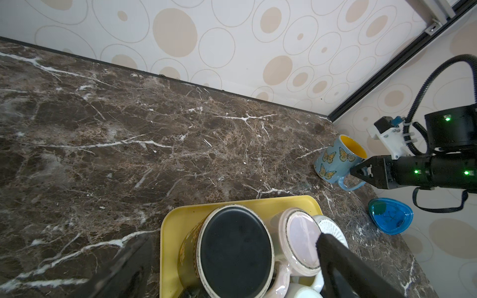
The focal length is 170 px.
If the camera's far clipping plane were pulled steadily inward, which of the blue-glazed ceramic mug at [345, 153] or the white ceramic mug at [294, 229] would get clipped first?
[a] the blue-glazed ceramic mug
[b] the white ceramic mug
[a] the blue-glazed ceramic mug

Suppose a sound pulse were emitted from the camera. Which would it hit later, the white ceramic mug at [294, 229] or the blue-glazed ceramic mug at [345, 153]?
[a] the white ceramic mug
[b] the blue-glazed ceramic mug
[b] the blue-glazed ceramic mug

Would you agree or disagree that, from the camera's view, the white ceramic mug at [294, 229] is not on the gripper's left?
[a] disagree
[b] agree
[b] agree

